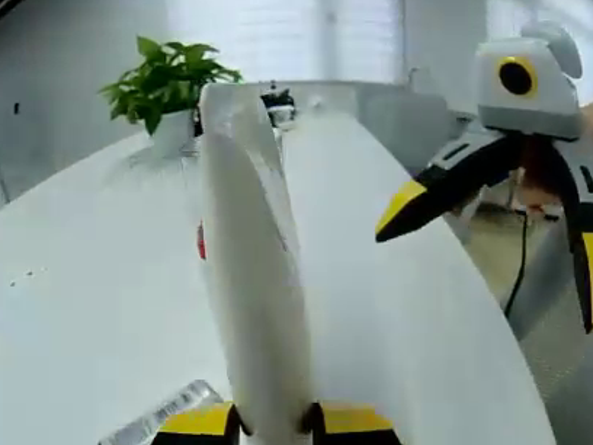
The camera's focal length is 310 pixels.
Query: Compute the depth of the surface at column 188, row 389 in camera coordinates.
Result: approx. 16 cm
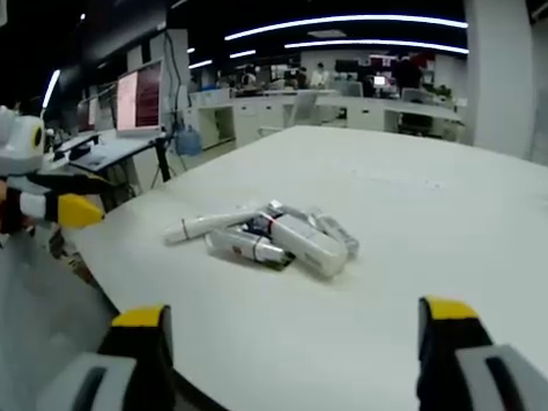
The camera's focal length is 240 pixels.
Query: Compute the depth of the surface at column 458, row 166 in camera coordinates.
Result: approx. 60 cm
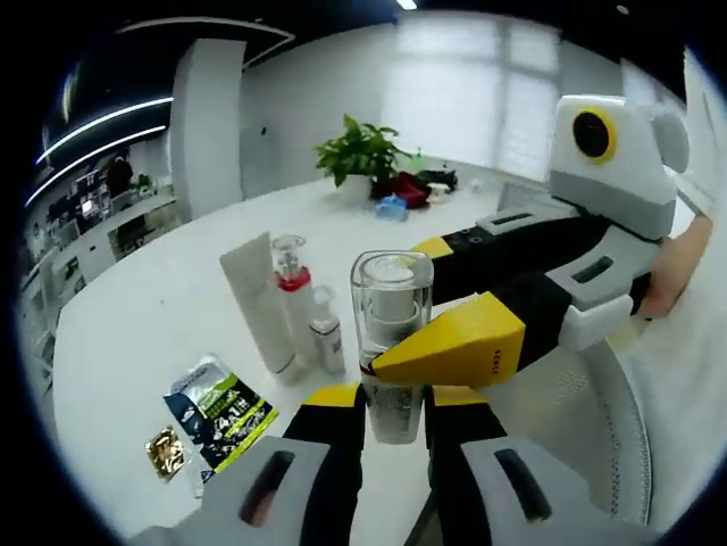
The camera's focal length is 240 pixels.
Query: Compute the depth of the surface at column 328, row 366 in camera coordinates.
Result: approx. 28 cm
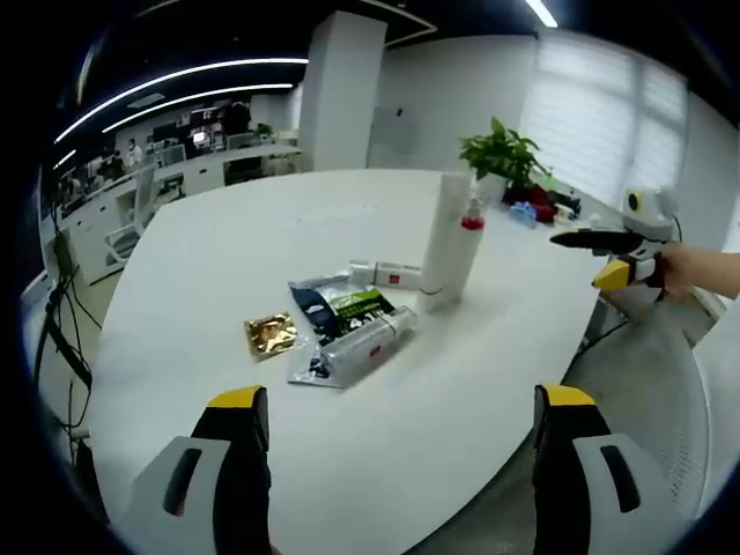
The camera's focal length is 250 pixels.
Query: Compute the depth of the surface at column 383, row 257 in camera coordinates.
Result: approx. 45 cm
